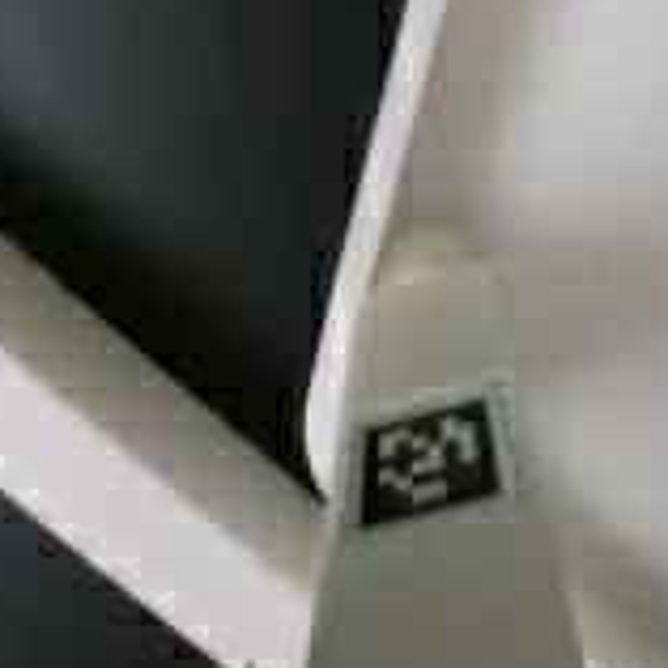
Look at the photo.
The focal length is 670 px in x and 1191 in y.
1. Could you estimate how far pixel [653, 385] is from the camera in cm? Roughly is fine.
18
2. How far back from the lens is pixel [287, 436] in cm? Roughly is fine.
19
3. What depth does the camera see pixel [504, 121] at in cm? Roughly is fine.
17
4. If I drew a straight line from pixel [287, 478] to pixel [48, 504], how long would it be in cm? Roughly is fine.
6
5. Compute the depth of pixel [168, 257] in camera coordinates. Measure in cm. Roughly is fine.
18
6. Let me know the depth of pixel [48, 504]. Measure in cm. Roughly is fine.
17
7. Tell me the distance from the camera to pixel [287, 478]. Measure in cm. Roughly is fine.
19
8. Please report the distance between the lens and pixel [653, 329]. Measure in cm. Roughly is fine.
17
